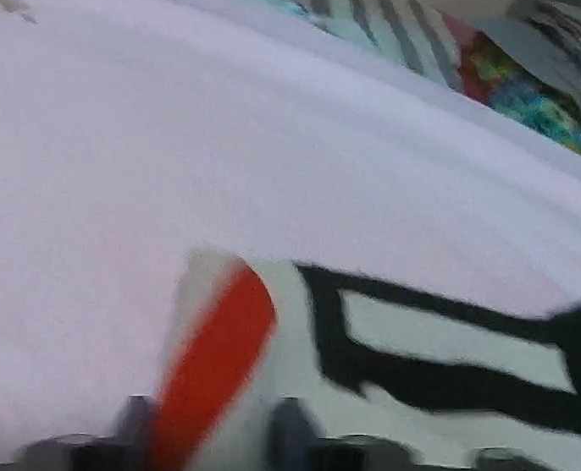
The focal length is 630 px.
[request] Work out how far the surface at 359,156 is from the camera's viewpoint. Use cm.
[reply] Around 29.0 cm.
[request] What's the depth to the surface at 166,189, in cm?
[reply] Around 22.0 cm.
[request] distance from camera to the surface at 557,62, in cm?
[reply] Around 113.3 cm.
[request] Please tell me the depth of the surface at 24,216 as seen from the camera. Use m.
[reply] Around 0.185 m.
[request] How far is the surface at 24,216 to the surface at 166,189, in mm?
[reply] Around 52 mm.
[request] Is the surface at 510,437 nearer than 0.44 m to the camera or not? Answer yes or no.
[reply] Yes.
